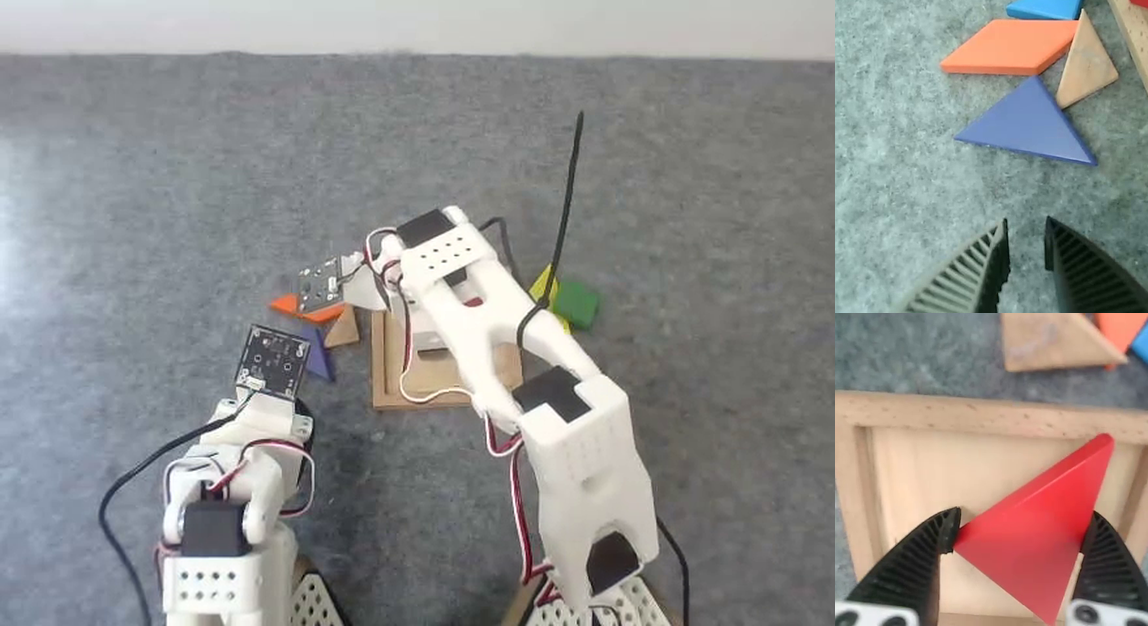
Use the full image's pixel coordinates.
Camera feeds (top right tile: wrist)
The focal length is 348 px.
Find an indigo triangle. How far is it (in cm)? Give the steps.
Position in the image: (1030, 125)
Edge pixels: (1025, 153), (1038, 77)
Span in pixels = sqrt((1038 - 1025)**2 + (153 - 77)**2) = 77 px
Actual span ~ 3.4 cm
Distance from the camera = focal length * actual span / span in pixels = 348 * 3.4 / 77 = 15.4 cm
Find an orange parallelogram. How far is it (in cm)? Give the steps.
Position in the image: (1007, 46)
Edge pixels: (1009, 74), (1010, 18)
Span in pixels = sqrt((1010 - 1009)**2 + (74 - 18)**2) = 56 px
Actual span ~ 2.8 cm
Distance from the camera = focal length * actual span / span in pixels = 348 * 2.8 / 56 = 17.4 cm
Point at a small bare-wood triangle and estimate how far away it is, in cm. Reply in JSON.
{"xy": [1085, 63], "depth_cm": 15.8}
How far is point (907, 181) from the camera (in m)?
0.169
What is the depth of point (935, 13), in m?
0.191
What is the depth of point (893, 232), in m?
0.164
